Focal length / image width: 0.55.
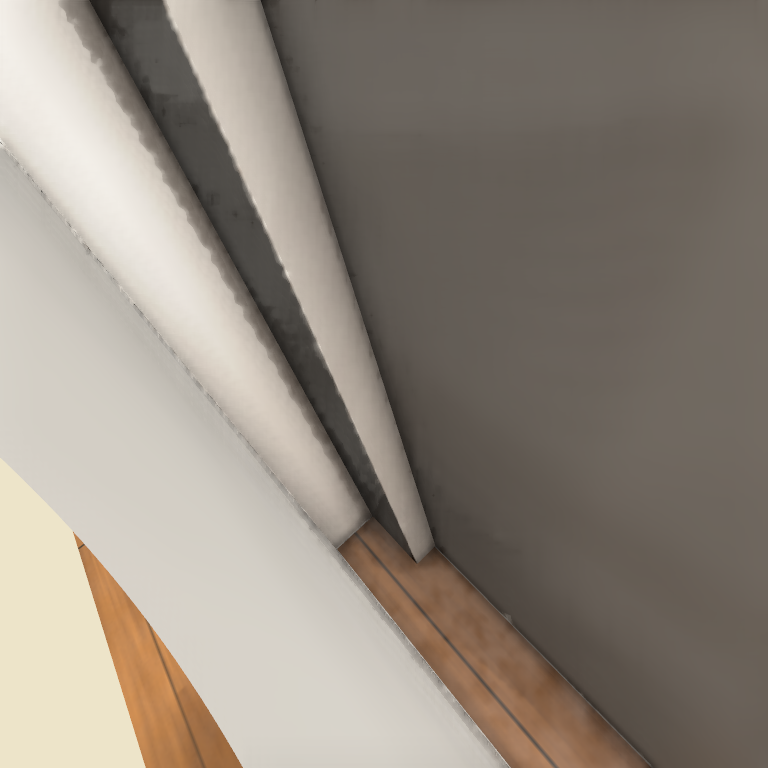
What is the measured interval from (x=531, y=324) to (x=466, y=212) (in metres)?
0.065

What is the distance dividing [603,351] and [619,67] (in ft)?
0.362

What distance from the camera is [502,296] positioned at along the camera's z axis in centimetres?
22.9

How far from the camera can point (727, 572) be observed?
0.227 metres

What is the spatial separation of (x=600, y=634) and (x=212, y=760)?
0.674m

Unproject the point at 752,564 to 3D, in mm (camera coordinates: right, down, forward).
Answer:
(177, 87, 209)

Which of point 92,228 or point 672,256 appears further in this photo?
point 92,228

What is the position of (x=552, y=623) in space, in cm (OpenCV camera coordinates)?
(21.2, 30.2, 54.7)

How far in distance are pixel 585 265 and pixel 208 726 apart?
0.929 meters

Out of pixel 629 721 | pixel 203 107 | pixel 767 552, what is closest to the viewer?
pixel 767 552

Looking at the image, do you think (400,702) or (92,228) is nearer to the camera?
(400,702)

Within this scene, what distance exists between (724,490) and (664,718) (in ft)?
1.338

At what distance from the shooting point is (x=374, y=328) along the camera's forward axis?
1.299 feet

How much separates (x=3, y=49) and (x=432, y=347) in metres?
0.338

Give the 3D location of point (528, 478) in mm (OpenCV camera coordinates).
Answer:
(114, 74, 341)

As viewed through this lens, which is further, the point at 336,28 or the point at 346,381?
the point at 346,381

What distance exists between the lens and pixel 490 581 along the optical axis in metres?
0.672

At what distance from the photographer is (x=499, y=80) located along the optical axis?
15.6 centimetres

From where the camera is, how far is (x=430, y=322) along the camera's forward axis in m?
0.307

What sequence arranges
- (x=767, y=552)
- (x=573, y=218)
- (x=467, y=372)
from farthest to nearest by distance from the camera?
(x=467, y=372), (x=767, y=552), (x=573, y=218)

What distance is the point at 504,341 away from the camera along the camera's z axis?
0.829ft

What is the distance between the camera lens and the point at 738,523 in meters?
0.200

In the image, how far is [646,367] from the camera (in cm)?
18.5
